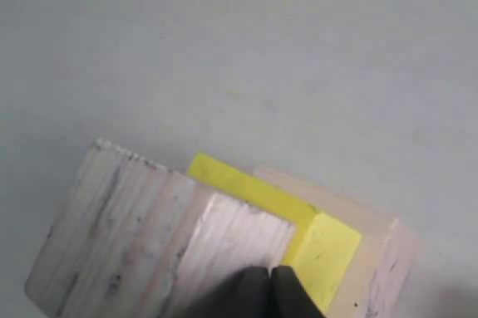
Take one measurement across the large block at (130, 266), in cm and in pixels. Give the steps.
Actual size ~ 5.3 cm
Edges: (50, 229), (217, 308)
Size in pixels = sqrt((217 - 50)**2 + (308 - 229)**2) = 185 px
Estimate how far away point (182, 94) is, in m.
0.376
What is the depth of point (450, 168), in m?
0.249
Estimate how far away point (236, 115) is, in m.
0.339
